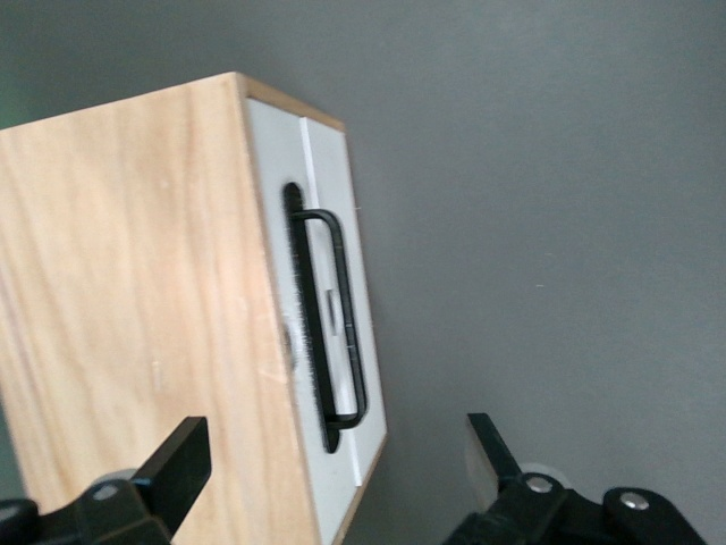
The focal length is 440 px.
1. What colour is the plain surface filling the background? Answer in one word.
Grey
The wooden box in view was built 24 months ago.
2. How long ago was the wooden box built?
The wooden box was built 24 months ago.
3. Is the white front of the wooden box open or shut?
The white front looks shut.
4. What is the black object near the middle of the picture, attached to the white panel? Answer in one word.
Handle
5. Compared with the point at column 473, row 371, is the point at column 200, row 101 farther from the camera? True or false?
False
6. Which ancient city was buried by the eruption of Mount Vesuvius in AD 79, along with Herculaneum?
Pompeii
